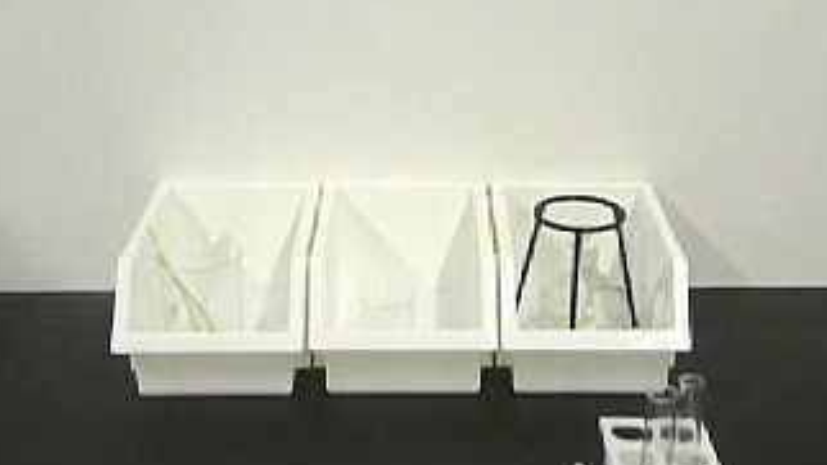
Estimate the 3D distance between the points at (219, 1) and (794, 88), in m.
0.537
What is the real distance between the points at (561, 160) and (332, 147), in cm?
21.7
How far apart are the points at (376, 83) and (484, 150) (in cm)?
11.9
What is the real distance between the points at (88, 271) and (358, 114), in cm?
30.9
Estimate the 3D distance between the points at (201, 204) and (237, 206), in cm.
3.5
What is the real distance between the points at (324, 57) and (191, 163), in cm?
16.4
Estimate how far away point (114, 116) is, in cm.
117.3
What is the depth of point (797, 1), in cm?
114.7
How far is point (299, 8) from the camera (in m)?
1.144
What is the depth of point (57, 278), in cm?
124.0
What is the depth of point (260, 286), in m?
1.228
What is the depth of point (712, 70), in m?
1.165
